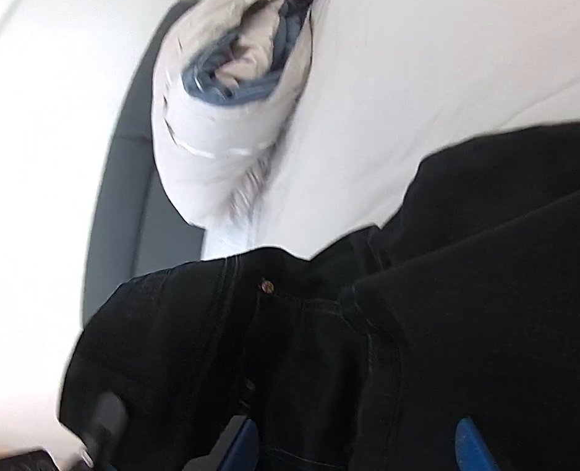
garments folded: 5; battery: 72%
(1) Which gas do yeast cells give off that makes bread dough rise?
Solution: Carbon dioxide
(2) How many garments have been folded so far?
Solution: 5 garments
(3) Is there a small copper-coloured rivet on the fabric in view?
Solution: Yes, there is a small copper-coloured rivet on it.
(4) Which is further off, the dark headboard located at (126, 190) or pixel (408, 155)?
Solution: the dark headboard located at (126, 190)
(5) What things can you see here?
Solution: I can see a black garment, a white sheet, a rolled or bunched white and blue-grey fabric, a dark grey panel, a pale wall and parts of the gripper.
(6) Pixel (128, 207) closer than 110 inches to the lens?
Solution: yes
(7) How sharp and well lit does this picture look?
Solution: It is lit well enough to make things out, but it looks a bit soft and the black fabric loses detail.
